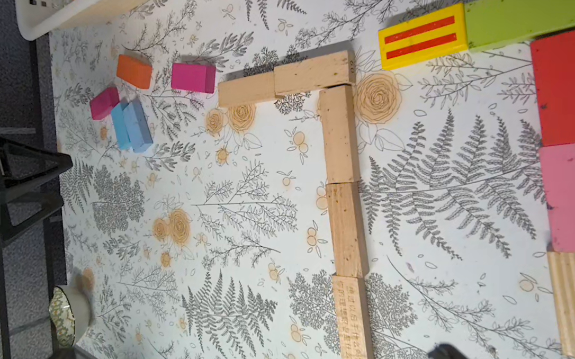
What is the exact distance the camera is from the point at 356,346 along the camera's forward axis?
31.8cm

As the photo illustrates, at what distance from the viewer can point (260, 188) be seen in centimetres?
37.6

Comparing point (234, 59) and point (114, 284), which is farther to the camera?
point (114, 284)

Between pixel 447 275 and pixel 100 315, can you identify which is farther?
pixel 100 315

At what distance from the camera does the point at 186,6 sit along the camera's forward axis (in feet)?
1.35

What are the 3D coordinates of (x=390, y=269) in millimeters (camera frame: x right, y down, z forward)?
(83, 69, 310)

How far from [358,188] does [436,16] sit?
0.441 ft

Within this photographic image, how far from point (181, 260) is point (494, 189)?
354mm

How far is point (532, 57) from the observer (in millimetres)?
233

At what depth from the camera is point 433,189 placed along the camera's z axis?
28.6cm

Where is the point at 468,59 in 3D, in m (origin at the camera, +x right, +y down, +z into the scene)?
(0.127, -0.080, 0.264)

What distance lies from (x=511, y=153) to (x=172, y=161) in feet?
1.17

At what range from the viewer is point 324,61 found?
1.008 ft

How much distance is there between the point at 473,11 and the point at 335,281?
0.713 feet

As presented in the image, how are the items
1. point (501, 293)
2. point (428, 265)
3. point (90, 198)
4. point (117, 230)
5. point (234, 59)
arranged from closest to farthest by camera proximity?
point (501, 293) < point (428, 265) < point (234, 59) < point (117, 230) < point (90, 198)

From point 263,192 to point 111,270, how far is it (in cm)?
34.4

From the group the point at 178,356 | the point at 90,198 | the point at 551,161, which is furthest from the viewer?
the point at 90,198

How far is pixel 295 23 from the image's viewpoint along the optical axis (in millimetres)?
335

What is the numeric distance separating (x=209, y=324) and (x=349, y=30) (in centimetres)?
34.9

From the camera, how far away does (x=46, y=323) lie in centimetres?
68.6

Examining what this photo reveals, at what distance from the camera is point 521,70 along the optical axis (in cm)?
25.0

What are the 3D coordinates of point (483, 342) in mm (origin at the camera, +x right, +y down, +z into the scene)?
(139, 109, 279)

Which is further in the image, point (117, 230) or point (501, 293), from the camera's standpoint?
point (117, 230)
